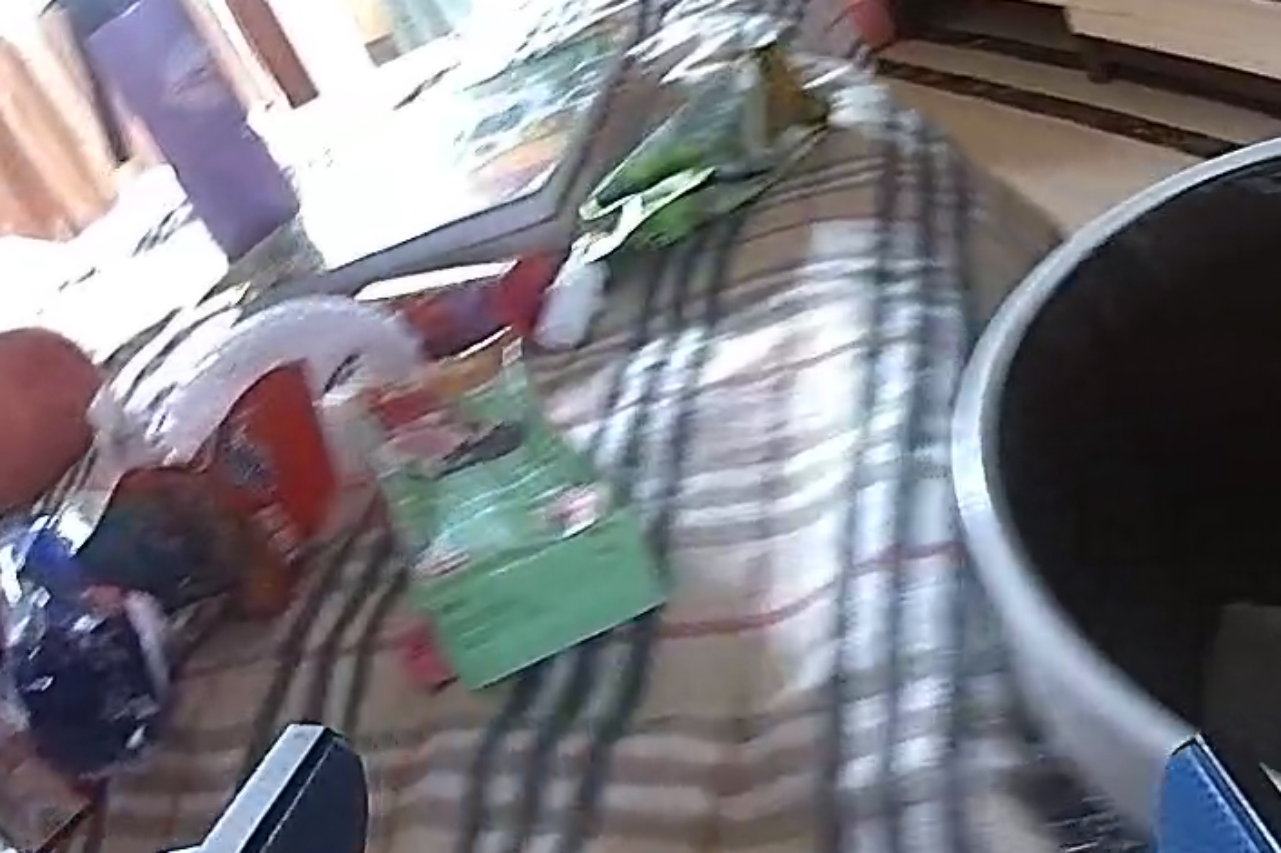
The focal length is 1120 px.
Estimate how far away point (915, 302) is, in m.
0.30
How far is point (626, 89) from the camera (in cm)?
49.4
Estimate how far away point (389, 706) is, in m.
0.26
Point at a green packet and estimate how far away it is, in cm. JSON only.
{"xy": [532, 559], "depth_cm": 23.0}
